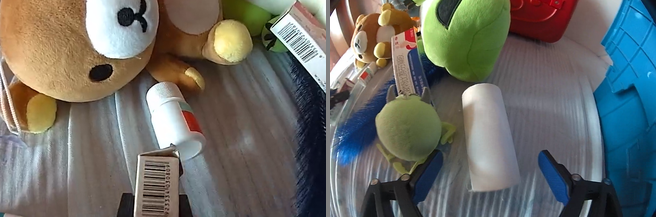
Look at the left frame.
| the white bottle near (175, 119) width across | 2.6 centimetres |
| the white bottle near (175, 119) len | 5.5 centimetres |
